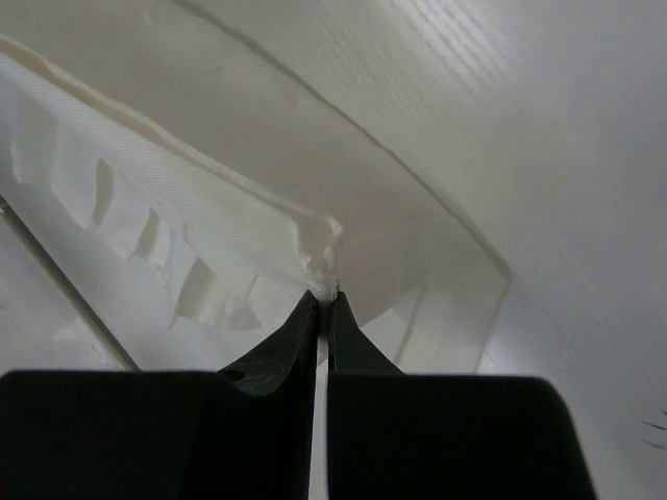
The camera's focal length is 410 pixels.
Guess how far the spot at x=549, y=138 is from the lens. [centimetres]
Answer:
Looks like 20.7 centimetres.
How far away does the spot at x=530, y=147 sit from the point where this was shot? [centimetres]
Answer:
It's about 21.2 centimetres away.
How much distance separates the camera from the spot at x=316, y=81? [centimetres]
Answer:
About 24.6 centimetres.
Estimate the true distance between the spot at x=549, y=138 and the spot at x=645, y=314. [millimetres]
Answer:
Best guess: 108 millimetres.
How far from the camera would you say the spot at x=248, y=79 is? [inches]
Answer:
About 10.1 inches from the camera.
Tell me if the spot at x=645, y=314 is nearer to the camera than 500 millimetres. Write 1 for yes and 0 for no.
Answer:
1
